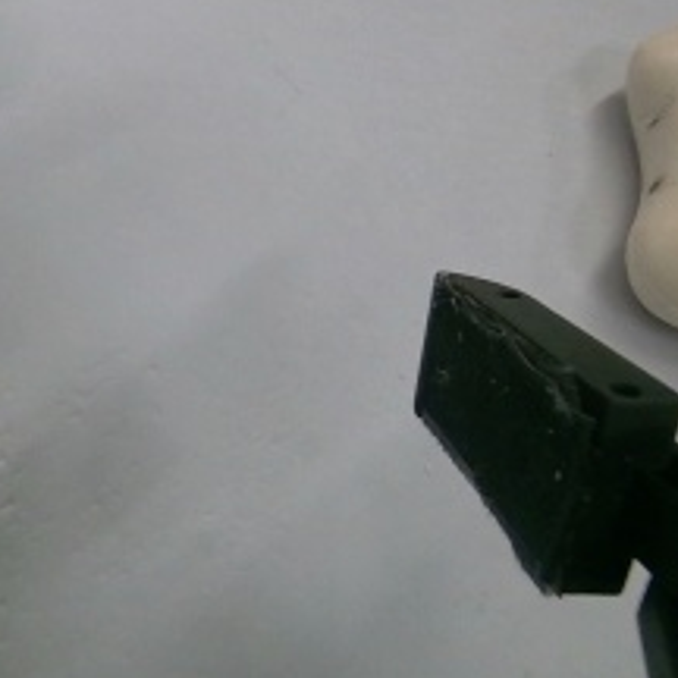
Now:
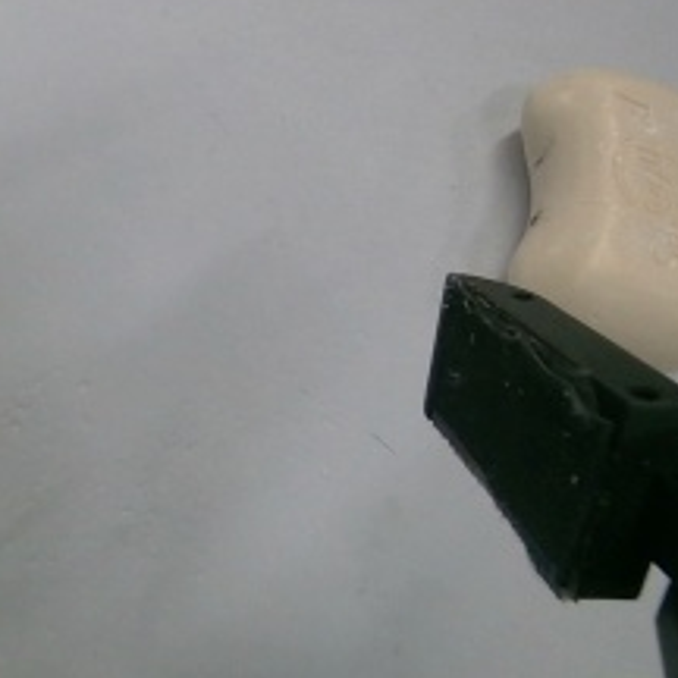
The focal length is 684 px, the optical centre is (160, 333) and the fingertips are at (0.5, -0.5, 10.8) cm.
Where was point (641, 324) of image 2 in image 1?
out of view
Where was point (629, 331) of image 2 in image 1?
out of view
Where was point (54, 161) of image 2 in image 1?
[106, 123]
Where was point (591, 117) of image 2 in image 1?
out of view
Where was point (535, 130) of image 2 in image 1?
[648, 87]
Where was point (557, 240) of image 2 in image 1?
out of view
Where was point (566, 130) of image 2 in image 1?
out of view
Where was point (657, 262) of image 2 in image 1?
out of view
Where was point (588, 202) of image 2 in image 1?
out of view
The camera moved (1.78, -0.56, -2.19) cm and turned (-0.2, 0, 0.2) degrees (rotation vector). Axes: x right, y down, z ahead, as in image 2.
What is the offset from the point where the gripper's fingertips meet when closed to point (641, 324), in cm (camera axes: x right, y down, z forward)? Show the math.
Match in image 1: out of view, so can't triangulate
Estimated depth ≈ 16.5 cm
Right of the camera = (x − centre x) × depth ÷ focal length = (641 − 160) × 16.5 ÷ 684 = 11.6 cm
Down from the camera = (y − centre y) × depth ÷ focal length = (324 − 333) × 16.5 ÷ 684 = -0.2 cm
Offset = (right, down, depth) − fingertips = (11.6, -0.2, 16.5) − (0.5, -0.5, 10.8) = (11.1, 0.3, 5.7) cm
Would closing now pinch that exact spot? no
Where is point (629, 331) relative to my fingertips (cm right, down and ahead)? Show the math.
Match in image 1: out of view, so can't triangulate
Estimated depth ≈ 16.6 cm
Right of the camera = (x − centre x) × depth ÷ focal length = (629 − 160) × 16.6 ÷ 684 = 11.4 cm
Down from the camera = (y − centre y) × depth ÷ focal length = (331 − 333) × 16.6 ÷ 684 = 0.0 cm
Offset = (right, down, depth) − fingertips = (11.4, 0.0, 16.6) − (0.5, -0.5, 10.8) = (10.9, 0.5, 5.8) cm
Would closing now pinch that exact spot? no
